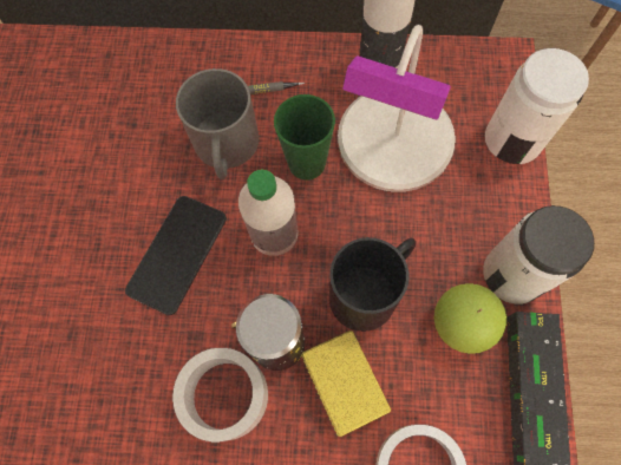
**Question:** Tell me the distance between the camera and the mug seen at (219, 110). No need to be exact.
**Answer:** 75 cm

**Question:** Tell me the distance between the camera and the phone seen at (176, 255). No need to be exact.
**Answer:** 67 cm

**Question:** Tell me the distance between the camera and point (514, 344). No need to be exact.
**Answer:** 61 cm

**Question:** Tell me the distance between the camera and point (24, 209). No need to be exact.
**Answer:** 71 cm

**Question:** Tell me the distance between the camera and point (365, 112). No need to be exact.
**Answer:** 73 cm

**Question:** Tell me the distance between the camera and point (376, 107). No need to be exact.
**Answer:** 73 cm

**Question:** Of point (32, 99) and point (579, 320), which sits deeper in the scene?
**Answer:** point (579, 320)

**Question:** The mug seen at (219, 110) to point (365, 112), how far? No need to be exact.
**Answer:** 20 cm

